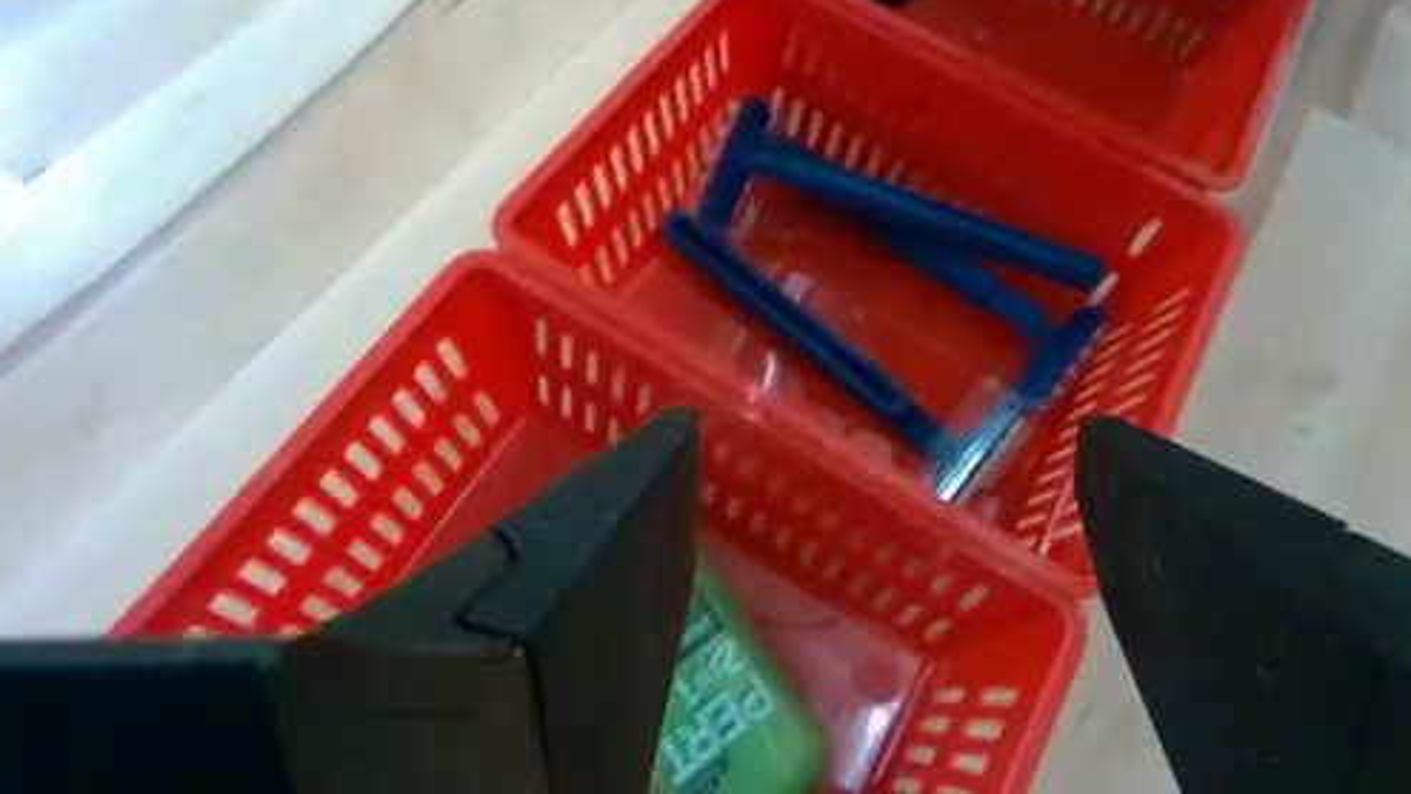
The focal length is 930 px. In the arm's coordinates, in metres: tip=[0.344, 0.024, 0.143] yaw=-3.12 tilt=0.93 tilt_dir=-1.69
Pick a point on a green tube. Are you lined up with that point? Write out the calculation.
Green tube: at (746, 724)
Where the gripper would land if lowered straight down: (764, 642)
Error right in the image ≈ -0.003 m
Error up in the image ≈ -0.017 m
Image right, in the arm's axes = (cos(yaw), sin(yaw)) = (cos(-3.12), sin(-3.12)) = (-1.000, -0.022)
Image up, in the arm's axes = (-sin(yaw), cos(yaw)) = (0.022, -1.000)
Move = error right × image right + error up × image up = -0.003 × (-1.000, -0.022) + (-0.017) × (0.022, -1.000) = (0.003, 0.017) m
Target = tip + move = (0.344, 0.024) + (0.003, 0.017) = (0.347, 0.041) m
Distance to move = √(0.003² + 0.017²) = 0.017 m
Lined up (within 0.02 m)? 0.017 < 0.02, so yes
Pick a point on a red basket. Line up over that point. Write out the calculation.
Red basket: at (1089, 35)
Where the gripper would land if lowered straight down: (764, 642)
Error right in the image ≈ 0.114 m
Error up in the image ≈ 0.215 m
Image right, in the arm's axes = (cos(yaw), sin(yaw)) = (cos(-3.12), sin(-3.12)) = (-1.000, -0.022)
Image up, in the arm's axes = (-sin(yaw), cos(yaw)) = (0.022, -1.000)
Move = error right × image right + error up × image up = 0.114 × (-1.000, -0.022) + 0.215 × (0.022, -1.000) = (-0.109, -0.218) m
Target = tip + move = (0.344, 0.024) + (-0.109, -0.218) = (0.235, -0.194) m
Distance to move = √((-0.109)² + (-0.218)²) = 0.244 m
Already lined up (within 0.02 m)? 0.244 ≥ 0.02, so no
